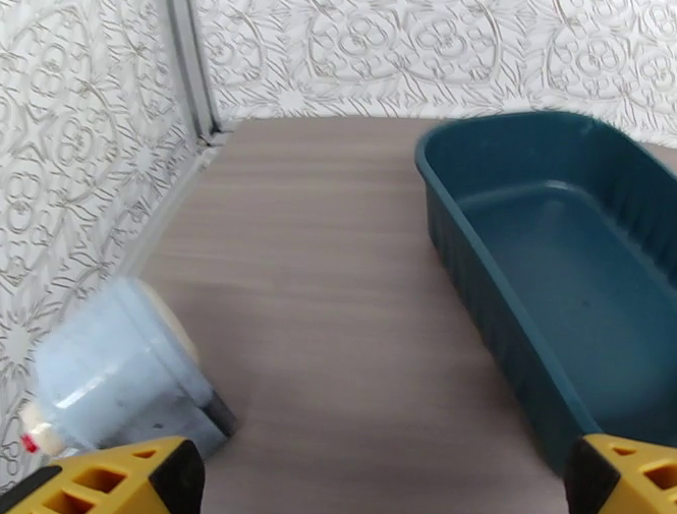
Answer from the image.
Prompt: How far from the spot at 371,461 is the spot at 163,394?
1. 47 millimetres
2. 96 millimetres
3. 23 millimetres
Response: 2

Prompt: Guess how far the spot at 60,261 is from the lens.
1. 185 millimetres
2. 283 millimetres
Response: 2

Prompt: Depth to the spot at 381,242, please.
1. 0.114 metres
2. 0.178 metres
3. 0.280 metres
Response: 3

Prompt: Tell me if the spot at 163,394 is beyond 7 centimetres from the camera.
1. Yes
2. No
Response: 1

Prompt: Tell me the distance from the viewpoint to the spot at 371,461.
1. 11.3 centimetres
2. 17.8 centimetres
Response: 2

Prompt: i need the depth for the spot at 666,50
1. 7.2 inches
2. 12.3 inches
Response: 2

